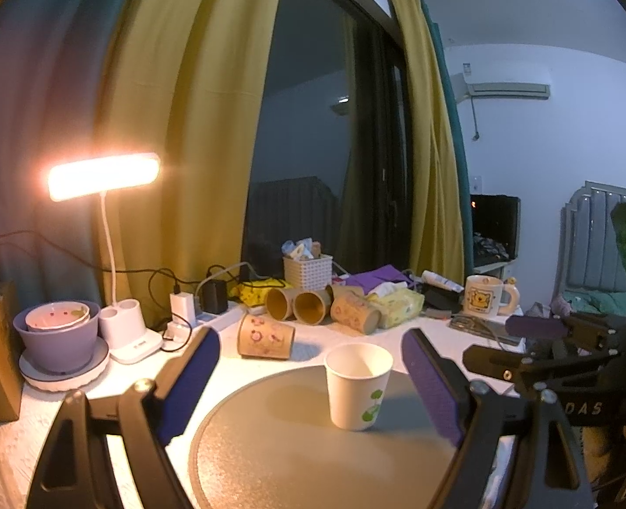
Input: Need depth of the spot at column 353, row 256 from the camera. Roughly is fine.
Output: 135 centimetres.
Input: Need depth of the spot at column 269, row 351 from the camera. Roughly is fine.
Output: 39 centimetres.
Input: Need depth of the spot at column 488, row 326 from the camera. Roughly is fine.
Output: 45 centimetres.
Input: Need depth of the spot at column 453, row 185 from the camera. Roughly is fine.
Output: 116 centimetres.
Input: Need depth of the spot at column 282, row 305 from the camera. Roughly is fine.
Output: 58 centimetres.
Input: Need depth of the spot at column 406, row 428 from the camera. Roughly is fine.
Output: 24 centimetres.
